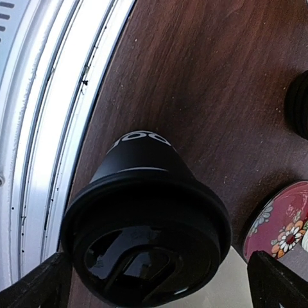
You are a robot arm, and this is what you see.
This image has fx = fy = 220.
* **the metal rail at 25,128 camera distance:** 17.1 cm
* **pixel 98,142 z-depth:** 19.3 cm
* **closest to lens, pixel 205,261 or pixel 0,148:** pixel 205,261
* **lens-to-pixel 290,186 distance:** 24.6 cm
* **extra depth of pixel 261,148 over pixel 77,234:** 15.3 cm
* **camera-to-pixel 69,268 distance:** 9.3 cm
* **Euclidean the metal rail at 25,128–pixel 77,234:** 13.3 cm
